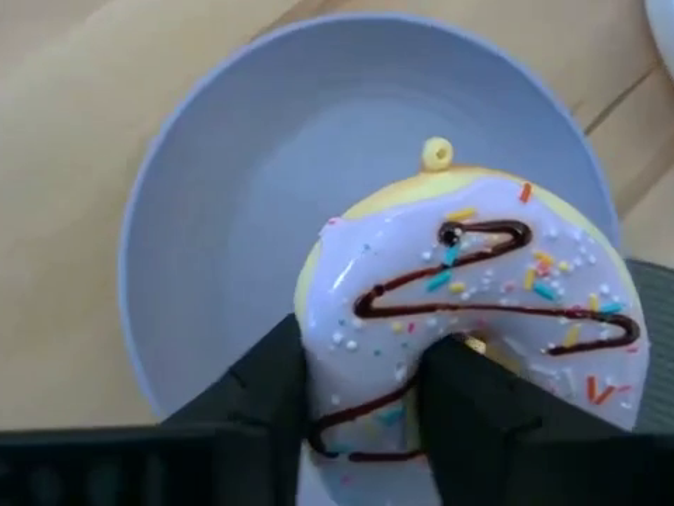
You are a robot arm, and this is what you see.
Between the spot at pixel (164,463) and the spot at pixel (506,250), the one more in the foreground is the spot at pixel (164,463).
The chocolate zigzag at pixel (486,307) lies at roughly 8.6 cm from the camera.
Comparing the spot at pixel (593,97) and the spot at pixel (327,45), the smaller distance from the camera belongs to the spot at pixel (327,45).
The estimated depth of the spot at pixel (6,130) from the camera is 18.1 cm.
Depth-wise, the spot at pixel (660,423) exceeds the spot at pixel (469,342) by 16.7 cm.
The actual distance between the spot at pixel (469,342) and the spot at pixel (660,423) is close to 24.1 cm.
